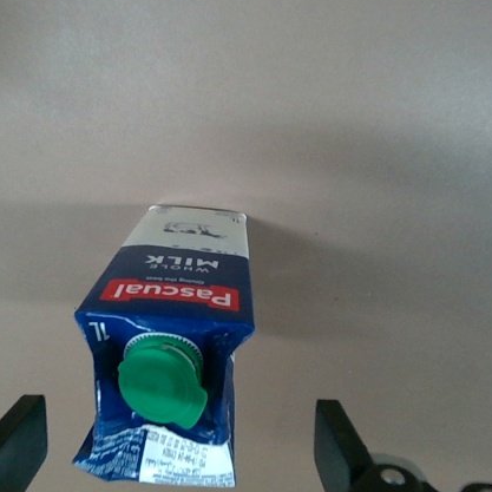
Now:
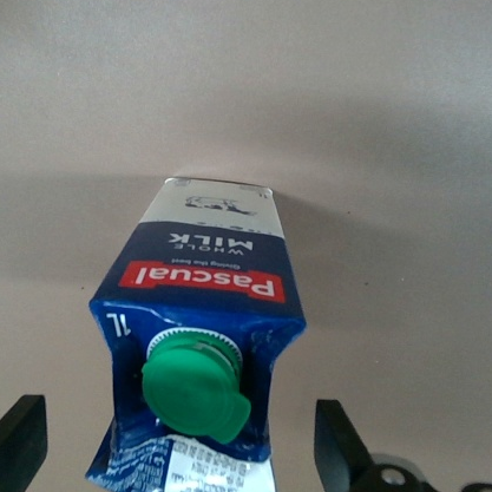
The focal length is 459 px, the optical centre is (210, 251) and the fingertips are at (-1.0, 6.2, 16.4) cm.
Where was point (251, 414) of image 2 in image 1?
[209, 404]
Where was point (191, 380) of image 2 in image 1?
[158, 376]
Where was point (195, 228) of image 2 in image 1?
[169, 250]
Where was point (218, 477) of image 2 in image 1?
[185, 460]
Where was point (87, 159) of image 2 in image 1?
[78, 191]
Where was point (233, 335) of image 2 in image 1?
[194, 338]
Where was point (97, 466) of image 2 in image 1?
[82, 453]
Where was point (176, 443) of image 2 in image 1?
[149, 432]
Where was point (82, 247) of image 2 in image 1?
[73, 269]
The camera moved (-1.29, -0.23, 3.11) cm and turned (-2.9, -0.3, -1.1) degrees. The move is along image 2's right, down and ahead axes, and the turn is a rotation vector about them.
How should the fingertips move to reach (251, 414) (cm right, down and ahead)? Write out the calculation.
Same point in image 1: (209, 404)
Lens distortion: small
With the camera's turn undone = (209, 404) rotated by (2.9, 0.3, 1.1) degrees = (209, 379)
Disparity in x = 209 - 251 = -42 px
Pixels from centre = 209 - 210 = -1 px
Depth = (focal length * move right - pixels from centre * move ahead) / disparity = (459 * (-1.29) - (-1) * 3.11) / (-42) = (-592.11 - (-3.11)) / (-42) = -589 / (-42) = 14.0 cm
Right of the camera = (x - centre x) * depth / focal length = (251 - 210) * 14.0 / 459 = 1.3 cm
Down from the camera = (y - centre y) * depth / focal length = (414 - 251) * 14.0 / 459 = 5.0 cm
From the fingertips = (right, down, depth) - fingertips = (1.3, 5.0, 14.0) - (-1.0, 6.2, 16.4) = (2.3, -1.2, -2.4) cm
Between the fingers? maybe
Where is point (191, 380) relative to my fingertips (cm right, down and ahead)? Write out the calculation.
Same point in image 1: (158, 376)
Lens distortion: small
With the camera's turn undone = (158, 376) rotated by (2.9, 0.3, 1.1) degrees = (159, 350)
Disparity in x = 159 - 191 = -32 px
Pixels from centre = 159 - 210 = -51 px
Depth = (focal length * move right - pixels from centre * move ahead) / disparity = (459 * (-1.29) - (-51) * 3.11) / (-32) = (-592.11 - (-158.61)) / (-32) = -433.5 / (-32) = 13.5 cm
Right of the camera = (x - centre x) * depth / focal length = (191 - 210) * 13.5 / 459 = -0.6 cm
Down from the camera = (y - centre y) * depth / focal length = (380 - 251) * 13.5 / 459 = 3.8 cm
From the fingertips = (right, down, depth) - fingertips = (-0.6, 3.8, 13.5) - (-1.0, 6.2, 16.4) = (0.4, -2.4, -2.9) cm
Between the fingers? no
